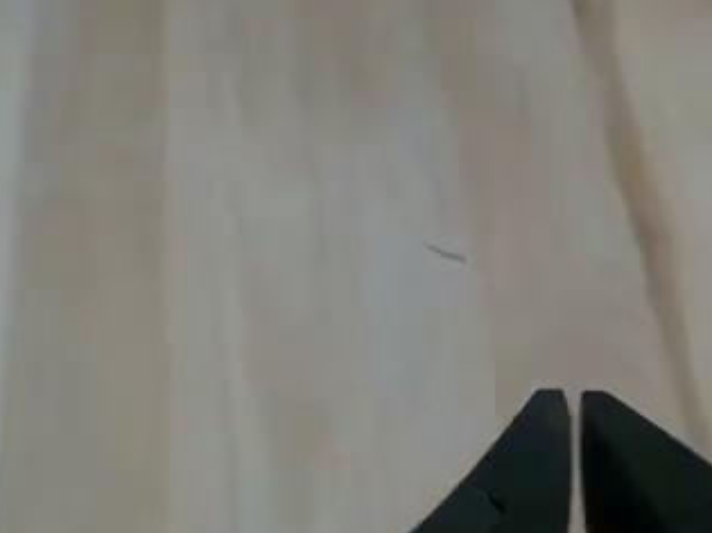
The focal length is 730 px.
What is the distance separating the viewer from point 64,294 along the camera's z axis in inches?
9.32

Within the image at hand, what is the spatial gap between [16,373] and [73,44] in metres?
0.117

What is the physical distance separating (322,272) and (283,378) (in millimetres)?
33

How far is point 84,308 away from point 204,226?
0.135 ft

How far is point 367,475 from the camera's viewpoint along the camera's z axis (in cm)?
19.4

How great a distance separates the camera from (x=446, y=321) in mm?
206

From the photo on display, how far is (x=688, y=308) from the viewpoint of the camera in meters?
0.192

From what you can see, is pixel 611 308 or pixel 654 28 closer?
pixel 611 308

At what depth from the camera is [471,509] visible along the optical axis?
68 mm

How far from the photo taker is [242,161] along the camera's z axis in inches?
9.56

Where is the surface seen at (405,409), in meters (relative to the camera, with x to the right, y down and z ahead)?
(0.014, 0.039, 0.199)

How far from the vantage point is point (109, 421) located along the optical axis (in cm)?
21.7

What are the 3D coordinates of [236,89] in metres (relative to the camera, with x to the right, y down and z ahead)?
(-0.038, -0.058, 0.255)

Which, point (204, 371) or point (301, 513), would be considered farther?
point (204, 371)

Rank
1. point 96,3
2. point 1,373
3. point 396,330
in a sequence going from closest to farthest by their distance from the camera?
point 396,330, point 1,373, point 96,3

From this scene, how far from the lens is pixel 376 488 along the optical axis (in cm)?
19.2

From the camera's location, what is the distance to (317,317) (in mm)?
216

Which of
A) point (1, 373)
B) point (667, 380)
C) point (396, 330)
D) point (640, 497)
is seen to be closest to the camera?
point (640, 497)

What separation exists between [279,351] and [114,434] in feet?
0.162

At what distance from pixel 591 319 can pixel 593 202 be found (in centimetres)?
3.7

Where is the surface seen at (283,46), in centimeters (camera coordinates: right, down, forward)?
(-2.3, -7.4, 25.8)

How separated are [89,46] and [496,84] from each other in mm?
141
